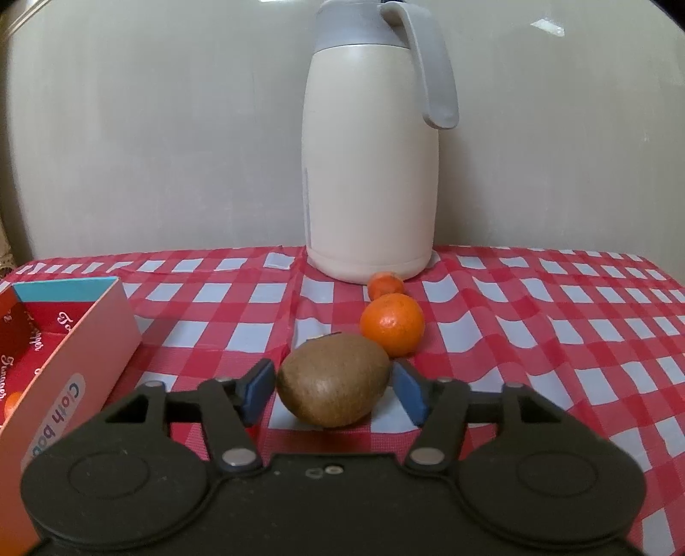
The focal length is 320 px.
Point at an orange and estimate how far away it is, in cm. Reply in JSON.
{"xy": [391, 321], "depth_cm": 19.3}
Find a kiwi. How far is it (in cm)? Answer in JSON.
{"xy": [334, 379], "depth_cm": 14.6}
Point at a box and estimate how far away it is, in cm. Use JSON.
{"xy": [69, 336], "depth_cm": 13.7}
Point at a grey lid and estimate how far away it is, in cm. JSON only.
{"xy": [343, 22], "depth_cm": 18.9}
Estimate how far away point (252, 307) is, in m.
0.27
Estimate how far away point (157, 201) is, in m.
0.40
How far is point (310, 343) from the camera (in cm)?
16.7
